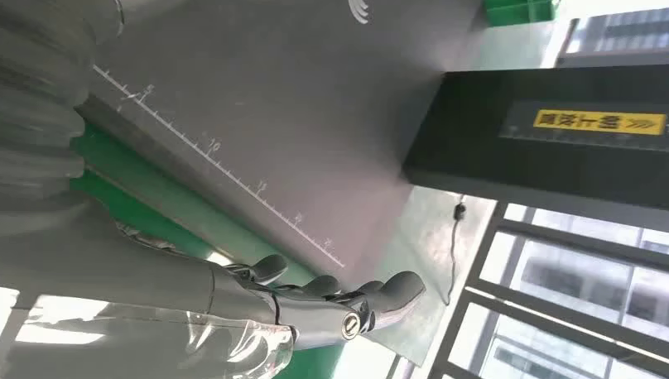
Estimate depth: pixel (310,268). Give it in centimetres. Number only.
28.9

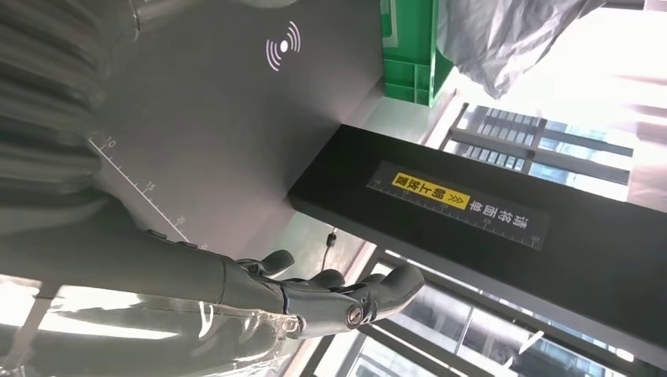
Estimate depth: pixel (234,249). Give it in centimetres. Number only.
35.3

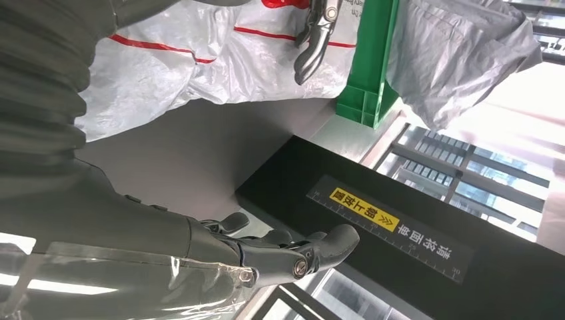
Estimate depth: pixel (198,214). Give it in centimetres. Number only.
33.8

